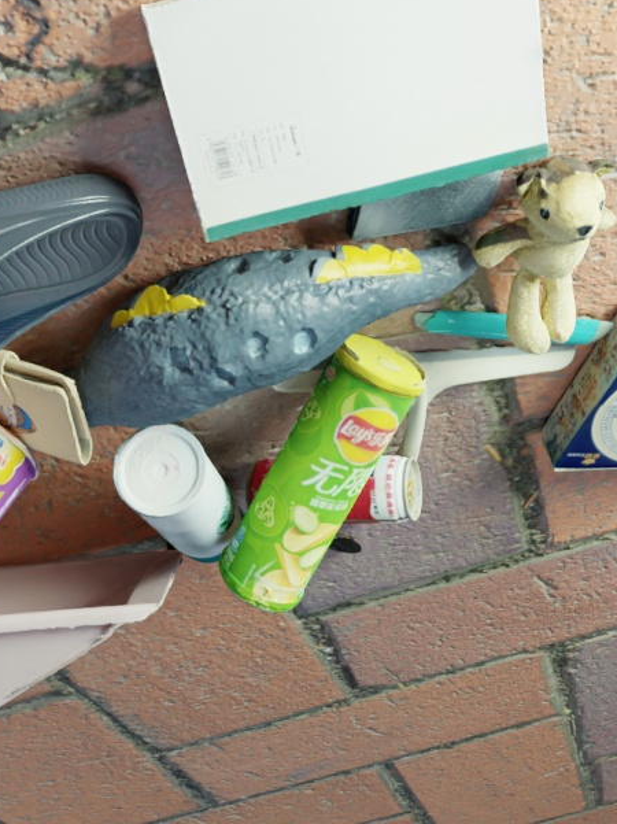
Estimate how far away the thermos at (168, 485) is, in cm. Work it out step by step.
Edges: (126, 440), (228, 542)
True span across the view: about 11.2 cm
Span in the image = sqrt((228 - 126)^2 + (542 - 440)^2) = 144 px
Focal length: about 1260 px
Depth = focal length * true span / span in the image = 1260 * 11.2 / 144 = 98.0 cm
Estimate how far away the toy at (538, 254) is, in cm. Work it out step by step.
Edges: (595, 160), (522, 350)
True span across the view: about 13.6 cm
Span in the image = sqrt((595 - 522)^2 + (350 - 160)^2) = 204 px
Depth = focal length * true span / span in the image = 1260 * 13.6 / 204 = 84.0 cm
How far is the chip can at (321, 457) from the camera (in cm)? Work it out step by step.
Edges: (392, 346), (244, 600)
True span across the view: about 22.0 cm
Span in the image = sqrt((392 - 244)^2 + (600 - 346)^2) = 294 px
Depth = focal length * true span / span in the image = 1260 * 22.0 / 294 = 94.3 cm
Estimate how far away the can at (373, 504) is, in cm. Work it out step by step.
Edges: (248, 488), (422, 488)
True span across the view: about 14.0 cm
Span in the image = 422 - 248 = 174 px
Depth = focal length * true span / span in the image = 1260 * 14.0 / 174 = 101.4 cm
